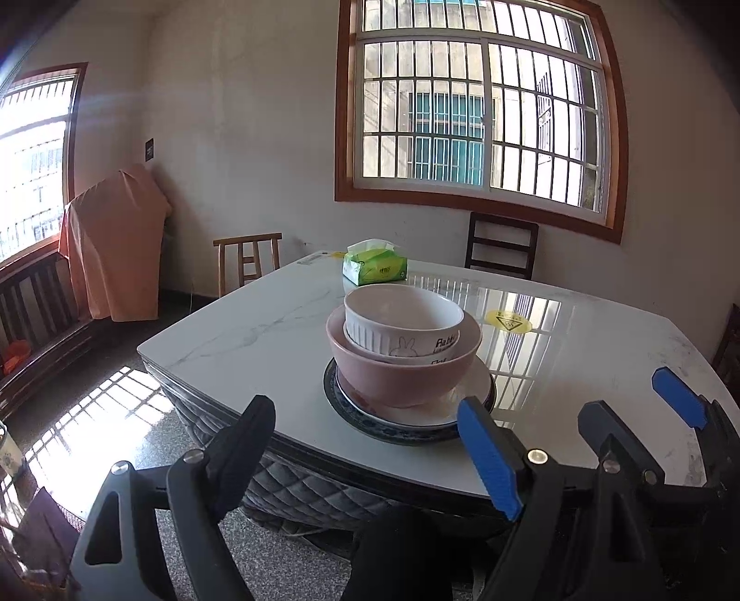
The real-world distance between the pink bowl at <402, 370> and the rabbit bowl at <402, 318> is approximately eight centimetres.
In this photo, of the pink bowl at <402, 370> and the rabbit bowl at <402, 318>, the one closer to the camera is the pink bowl.
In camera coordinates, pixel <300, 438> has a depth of twenty-six centimetres.
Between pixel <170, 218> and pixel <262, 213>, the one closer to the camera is pixel <262, 213>.
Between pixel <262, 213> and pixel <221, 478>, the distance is one hundred seventy-two centimetres.
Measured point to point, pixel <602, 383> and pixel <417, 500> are thirty-four centimetres apart.
